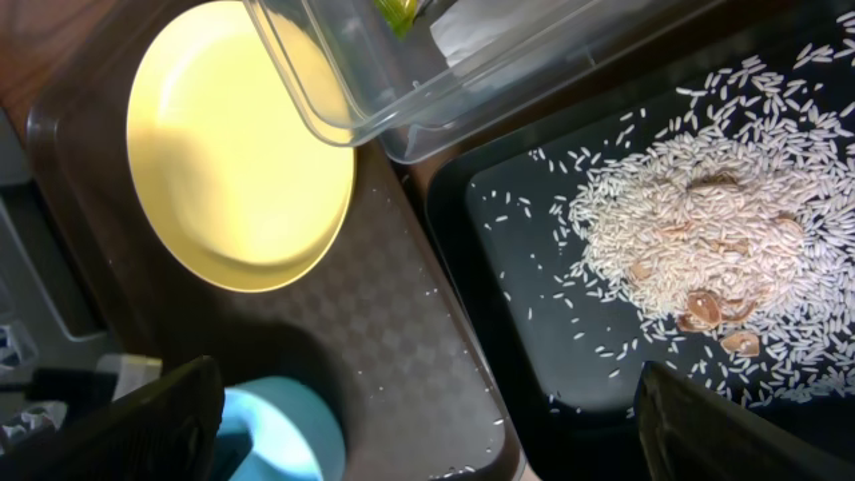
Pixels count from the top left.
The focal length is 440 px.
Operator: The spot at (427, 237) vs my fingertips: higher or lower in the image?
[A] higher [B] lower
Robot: [A]
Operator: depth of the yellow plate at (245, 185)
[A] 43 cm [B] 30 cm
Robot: [B]
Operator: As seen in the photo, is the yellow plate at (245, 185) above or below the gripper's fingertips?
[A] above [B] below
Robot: [A]
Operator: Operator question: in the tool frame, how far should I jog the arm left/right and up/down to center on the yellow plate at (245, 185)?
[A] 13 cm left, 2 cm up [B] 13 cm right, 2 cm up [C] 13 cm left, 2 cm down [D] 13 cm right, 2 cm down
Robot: [C]
